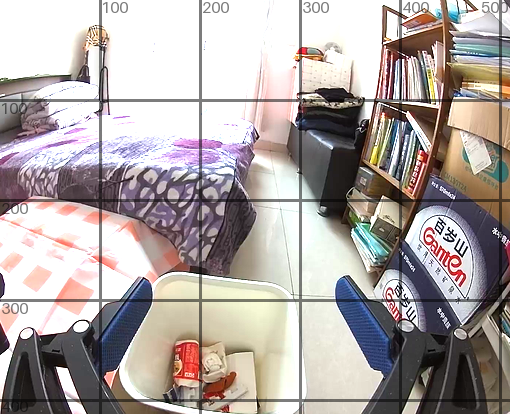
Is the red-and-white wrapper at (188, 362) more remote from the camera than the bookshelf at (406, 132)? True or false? false
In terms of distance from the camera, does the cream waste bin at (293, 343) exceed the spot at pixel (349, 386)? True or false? false
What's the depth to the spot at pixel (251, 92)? 217.8 cm
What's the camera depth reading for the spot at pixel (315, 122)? 159.9 cm
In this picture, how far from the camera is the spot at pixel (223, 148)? 76.3 cm
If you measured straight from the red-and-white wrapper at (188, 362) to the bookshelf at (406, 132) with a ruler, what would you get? 103.0 cm
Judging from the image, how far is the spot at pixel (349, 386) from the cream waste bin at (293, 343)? 35.7 cm
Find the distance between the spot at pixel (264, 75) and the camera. 211.7 cm
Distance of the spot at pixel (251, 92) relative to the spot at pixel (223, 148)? 174.2 cm
